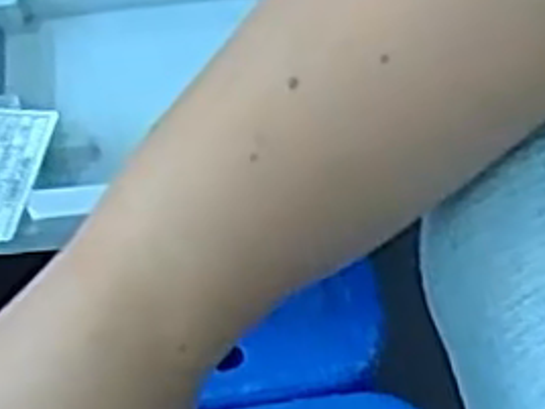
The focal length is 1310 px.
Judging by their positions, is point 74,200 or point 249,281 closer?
point 249,281

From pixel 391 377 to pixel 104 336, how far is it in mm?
156

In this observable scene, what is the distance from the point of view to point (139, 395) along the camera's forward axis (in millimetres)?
274

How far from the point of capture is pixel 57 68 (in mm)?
447

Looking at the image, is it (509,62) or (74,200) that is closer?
(509,62)

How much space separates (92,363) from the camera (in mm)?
271

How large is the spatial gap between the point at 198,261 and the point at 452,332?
7.2 cm

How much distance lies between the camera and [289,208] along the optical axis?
272mm

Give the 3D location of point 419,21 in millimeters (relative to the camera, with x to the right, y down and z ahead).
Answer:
(29, -36, 258)

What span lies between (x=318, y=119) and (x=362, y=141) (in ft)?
0.034

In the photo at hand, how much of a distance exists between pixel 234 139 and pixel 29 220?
5.33 inches

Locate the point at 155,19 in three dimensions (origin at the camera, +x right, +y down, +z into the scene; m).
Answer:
(-0.041, -0.065, 0.462)

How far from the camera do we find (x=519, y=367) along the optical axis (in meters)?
0.292

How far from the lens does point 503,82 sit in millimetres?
264

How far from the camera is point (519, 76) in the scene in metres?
0.264

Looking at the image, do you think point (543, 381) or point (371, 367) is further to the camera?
point (371, 367)

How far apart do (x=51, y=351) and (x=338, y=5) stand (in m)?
0.093

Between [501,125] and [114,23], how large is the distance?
222mm

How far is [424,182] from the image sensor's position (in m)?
0.276

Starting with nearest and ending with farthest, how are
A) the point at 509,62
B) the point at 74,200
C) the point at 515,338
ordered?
the point at 509,62 → the point at 515,338 → the point at 74,200

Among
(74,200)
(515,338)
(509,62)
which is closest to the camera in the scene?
(509,62)

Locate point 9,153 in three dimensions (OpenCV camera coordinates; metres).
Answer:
(-0.081, -0.016, 0.402)

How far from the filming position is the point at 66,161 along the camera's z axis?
409 mm
